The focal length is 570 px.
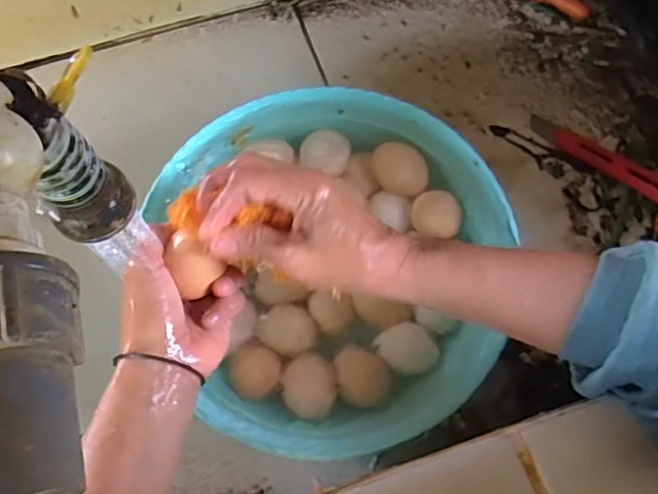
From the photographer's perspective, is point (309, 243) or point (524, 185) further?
point (524, 185)

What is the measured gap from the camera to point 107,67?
1.945ft

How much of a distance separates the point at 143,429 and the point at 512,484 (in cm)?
20.4

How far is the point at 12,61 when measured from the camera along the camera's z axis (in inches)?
23.55

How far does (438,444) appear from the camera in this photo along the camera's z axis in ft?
1.518

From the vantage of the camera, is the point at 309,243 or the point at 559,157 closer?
the point at 309,243

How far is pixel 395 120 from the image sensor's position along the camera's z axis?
46.2 cm

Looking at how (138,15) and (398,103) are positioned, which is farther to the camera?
(138,15)

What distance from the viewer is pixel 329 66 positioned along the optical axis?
60.1cm

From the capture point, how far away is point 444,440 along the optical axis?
0.462 m

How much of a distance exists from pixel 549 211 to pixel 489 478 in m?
0.296

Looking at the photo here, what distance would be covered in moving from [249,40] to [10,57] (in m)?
0.250

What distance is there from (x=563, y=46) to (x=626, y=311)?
40.4cm

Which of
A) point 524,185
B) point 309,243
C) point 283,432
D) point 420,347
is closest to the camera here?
point 309,243

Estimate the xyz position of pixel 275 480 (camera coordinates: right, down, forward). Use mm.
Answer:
(-43, 188, 462)

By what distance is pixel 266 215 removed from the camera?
0.335 metres

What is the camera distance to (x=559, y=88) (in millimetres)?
581

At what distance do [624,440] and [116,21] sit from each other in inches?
23.20

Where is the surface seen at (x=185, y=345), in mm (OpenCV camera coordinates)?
(-84, 57, 334)

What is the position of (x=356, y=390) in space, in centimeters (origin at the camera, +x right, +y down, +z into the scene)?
(2.1, 10.7, 42.9)

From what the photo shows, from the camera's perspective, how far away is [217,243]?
0.331m

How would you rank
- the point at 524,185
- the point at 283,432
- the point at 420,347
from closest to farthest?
the point at 283,432 < the point at 420,347 < the point at 524,185

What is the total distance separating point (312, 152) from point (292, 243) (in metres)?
0.167
